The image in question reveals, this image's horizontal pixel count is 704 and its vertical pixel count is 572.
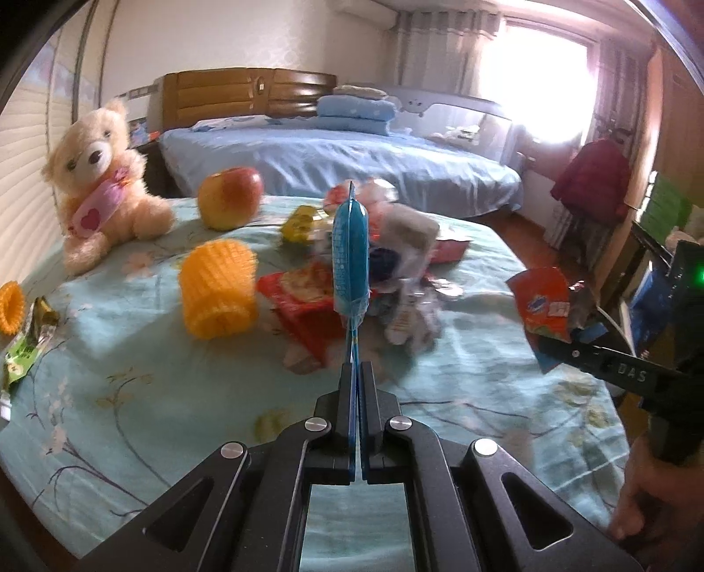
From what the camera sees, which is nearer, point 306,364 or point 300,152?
point 306,364

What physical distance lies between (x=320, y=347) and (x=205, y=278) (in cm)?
9.2

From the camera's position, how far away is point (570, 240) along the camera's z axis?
5.352 feet

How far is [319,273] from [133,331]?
166mm

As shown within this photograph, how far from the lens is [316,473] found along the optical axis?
64 mm

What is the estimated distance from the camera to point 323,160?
19.33 inches

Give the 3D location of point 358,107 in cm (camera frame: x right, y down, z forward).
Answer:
(1.0, -115.9, 131.3)

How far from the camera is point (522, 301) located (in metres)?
0.197

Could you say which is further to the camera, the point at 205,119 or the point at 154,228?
the point at 205,119

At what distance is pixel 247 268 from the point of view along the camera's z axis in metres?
0.183

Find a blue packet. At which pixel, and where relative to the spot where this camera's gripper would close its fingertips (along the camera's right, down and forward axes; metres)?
(350, 259), offset (-0.003, -0.051, -0.025)

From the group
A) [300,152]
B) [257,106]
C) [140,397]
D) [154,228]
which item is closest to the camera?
[140,397]

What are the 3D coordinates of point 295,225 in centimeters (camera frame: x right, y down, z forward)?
(-6.5, -8.1, 27.4)

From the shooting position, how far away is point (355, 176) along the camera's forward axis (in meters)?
0.535

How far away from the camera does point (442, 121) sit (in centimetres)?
157.1

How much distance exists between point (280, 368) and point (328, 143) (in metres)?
0.550

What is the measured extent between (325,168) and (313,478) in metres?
0.532

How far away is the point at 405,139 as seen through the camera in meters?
1.374
